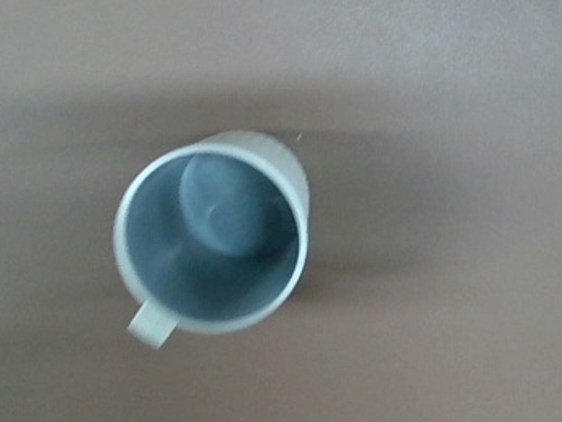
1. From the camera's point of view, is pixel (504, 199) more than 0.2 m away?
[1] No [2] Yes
[2] Yes
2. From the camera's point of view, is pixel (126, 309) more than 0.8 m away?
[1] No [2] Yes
[1] No
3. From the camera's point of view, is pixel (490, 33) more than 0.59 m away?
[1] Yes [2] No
[2] No
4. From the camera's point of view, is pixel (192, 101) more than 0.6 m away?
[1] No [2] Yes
[1] No
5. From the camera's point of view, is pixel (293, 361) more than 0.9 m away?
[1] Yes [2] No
[2] No
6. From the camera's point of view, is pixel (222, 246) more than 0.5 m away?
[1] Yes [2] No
[2] No
